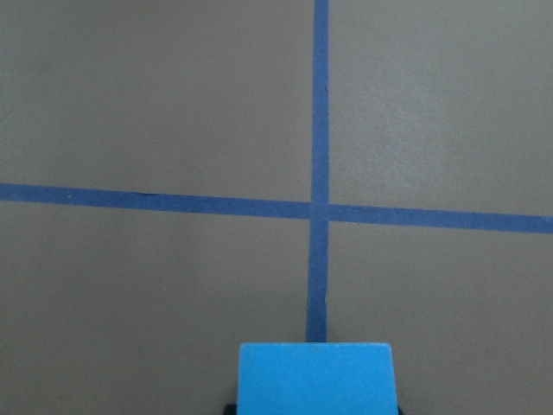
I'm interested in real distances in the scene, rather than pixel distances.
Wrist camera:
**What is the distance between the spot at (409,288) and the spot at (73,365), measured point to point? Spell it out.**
six inches

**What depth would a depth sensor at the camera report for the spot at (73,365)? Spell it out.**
seven inches

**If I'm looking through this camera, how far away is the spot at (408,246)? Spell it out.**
eight inches

